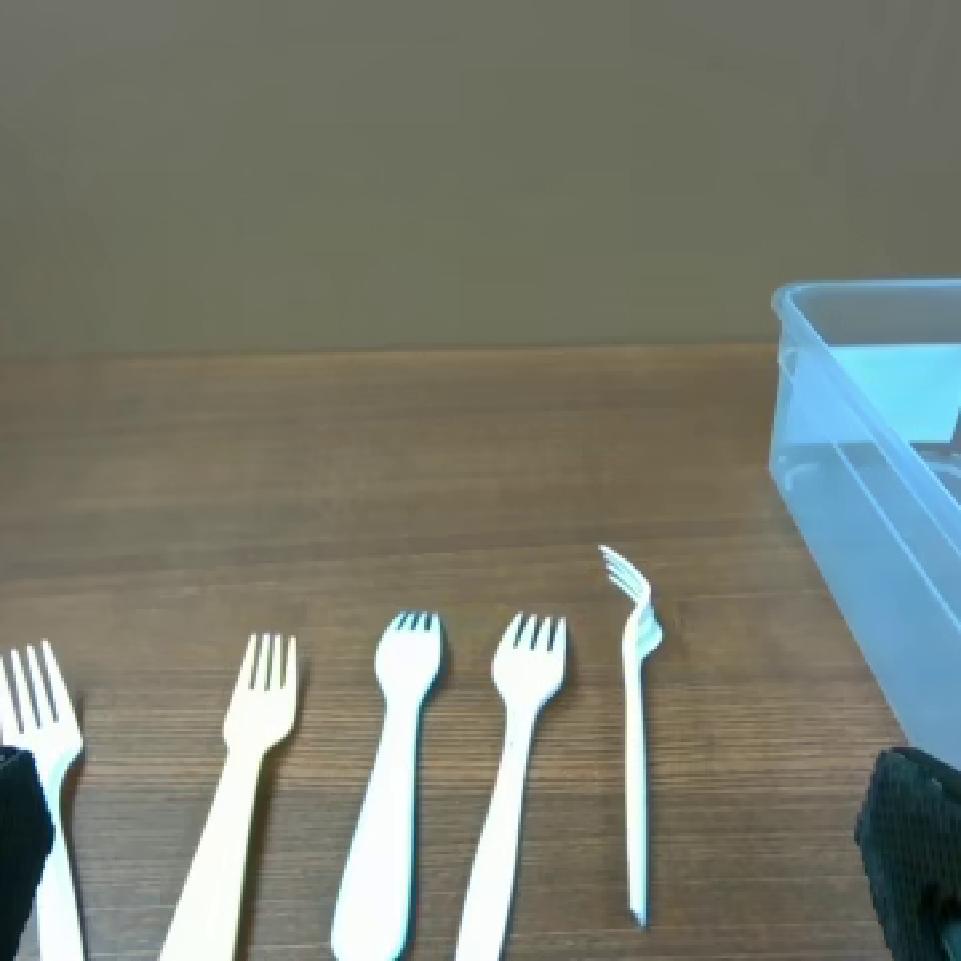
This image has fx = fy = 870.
To keep the white fork seen at x=60, y=743 in view, which half of the photo should you cover, the right or left?
right
Were the white fork seen at x=60, y=743 dragged directly away from the gripper, would it drift right or left in this view?
left
